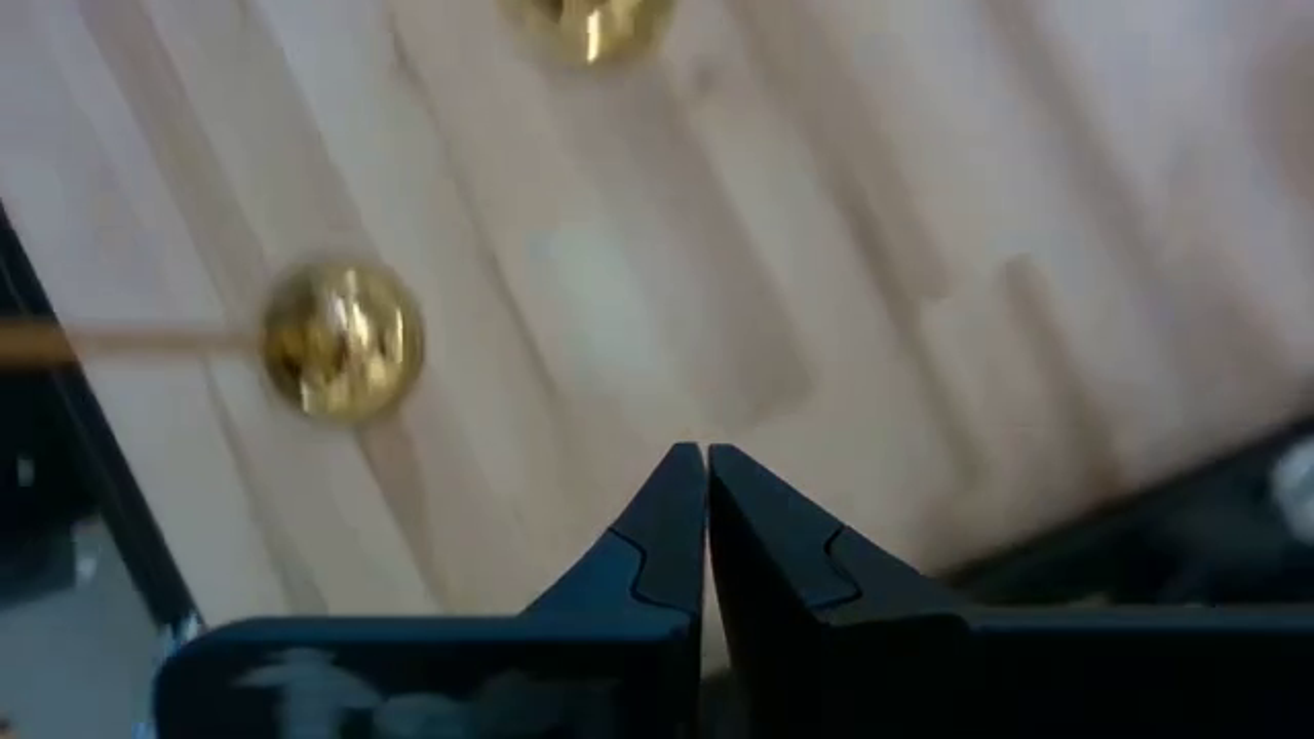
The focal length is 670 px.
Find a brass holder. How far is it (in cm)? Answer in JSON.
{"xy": [582, 37], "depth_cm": 25.2}
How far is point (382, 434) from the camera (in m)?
0.27
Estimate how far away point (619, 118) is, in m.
0.25
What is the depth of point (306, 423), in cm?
27.4
